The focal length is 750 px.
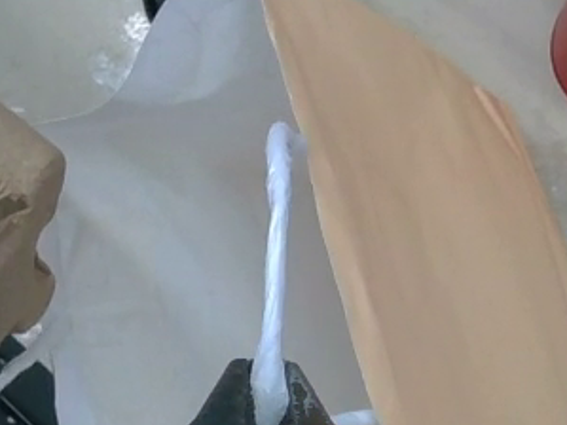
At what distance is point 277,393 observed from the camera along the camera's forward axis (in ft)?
0.391

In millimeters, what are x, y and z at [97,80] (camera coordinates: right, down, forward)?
(-131, -92, 534)

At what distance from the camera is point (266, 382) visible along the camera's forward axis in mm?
126

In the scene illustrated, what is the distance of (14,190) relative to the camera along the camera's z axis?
0.165 metres

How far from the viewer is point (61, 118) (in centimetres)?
53.2

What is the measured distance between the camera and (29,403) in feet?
1.627

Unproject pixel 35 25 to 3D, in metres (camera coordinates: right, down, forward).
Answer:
(-0.180, -0.134, 0.551)

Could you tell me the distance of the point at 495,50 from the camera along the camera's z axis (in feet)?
1.625

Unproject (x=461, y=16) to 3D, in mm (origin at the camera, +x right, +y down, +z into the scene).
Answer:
(117, -127, 503)

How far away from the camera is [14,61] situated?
54.8 centimetres

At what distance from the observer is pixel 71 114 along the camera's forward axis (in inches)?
20.96

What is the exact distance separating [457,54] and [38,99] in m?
0.292

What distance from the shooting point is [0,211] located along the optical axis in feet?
0.537
